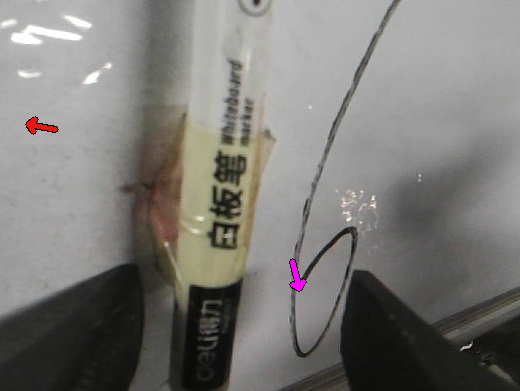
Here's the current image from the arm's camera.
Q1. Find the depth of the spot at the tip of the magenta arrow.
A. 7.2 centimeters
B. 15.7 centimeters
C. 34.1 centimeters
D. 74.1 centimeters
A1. B. 15.7 centimeters

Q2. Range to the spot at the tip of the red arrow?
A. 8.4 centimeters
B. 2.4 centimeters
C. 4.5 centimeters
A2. A. 8.4 centimeters

